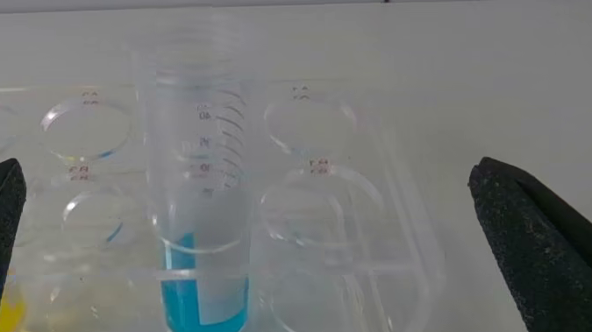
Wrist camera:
Operator: Tell me the distance from the viewpoint to the point at x=127, y=0. [inches] Just the number.
Robot: 14.1
Operator: The point at x=96, y=57 from the point at x=136, y=52, distance? [inches] Just the number.
Robot: 0.9
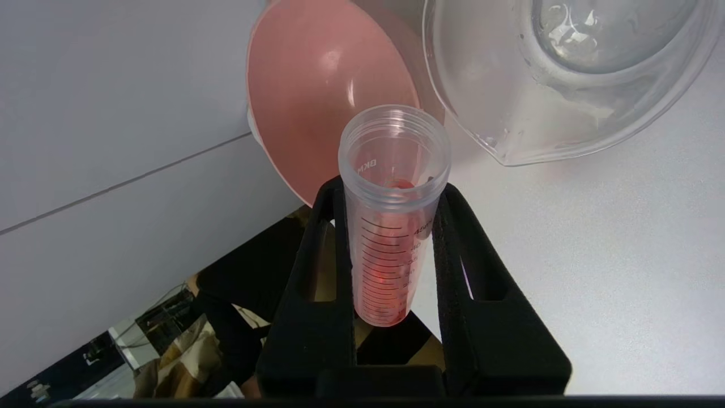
Operator: Tell me the distance from the viewpoint to the bowl near x=318, y=96. [inches] Just the number.
Robot: 11.5
Operator: The bowl near x=318, y=96 from the point at x=537, y=230, distance? [inches] Just the number.
Robot: 7.6
